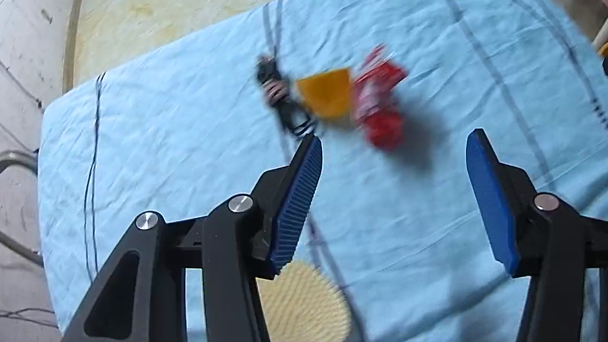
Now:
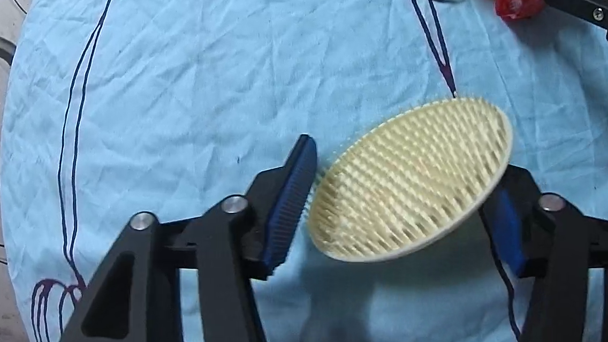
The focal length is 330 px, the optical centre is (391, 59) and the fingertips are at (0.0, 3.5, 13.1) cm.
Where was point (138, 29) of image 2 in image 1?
[118, 170]
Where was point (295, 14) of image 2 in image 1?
[208, 161]
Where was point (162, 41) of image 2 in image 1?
[134, 180]
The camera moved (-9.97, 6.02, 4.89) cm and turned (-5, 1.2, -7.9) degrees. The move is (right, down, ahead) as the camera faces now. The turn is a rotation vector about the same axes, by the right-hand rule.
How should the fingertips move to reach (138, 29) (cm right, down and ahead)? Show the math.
Match in image 1: (118, 170)
Lens distortion: too large to triangulate
Depth ≈ 14.5 cm
Right of the camera ≈ -14.3 cm
Down from the camera ≈ -1.7 cm
From the fingertips = (right, down, depth) - fingertips = (-14.3, -1.7, 14.5) - (0.0, 3.5, 13.1) = (-14.3, -5.2, 1.4) cm
Between the fingers? no
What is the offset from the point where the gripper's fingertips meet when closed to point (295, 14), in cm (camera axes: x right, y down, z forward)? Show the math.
Match in image 1: (208, 161)
Lens distortion: too large to triangulate
Depth ≈ 16.2 cm
Right of the camera ≈ -4.9 cm
Down from the camera ≈ -2.3 cm
From the fingertips = (right, down, depth) - fingertips = (-4.9, -2.3, 16.2) - (0.0, 3.5, 13.1) = (-4.9, -5.8, 3.1) cm
Between the fingers? no
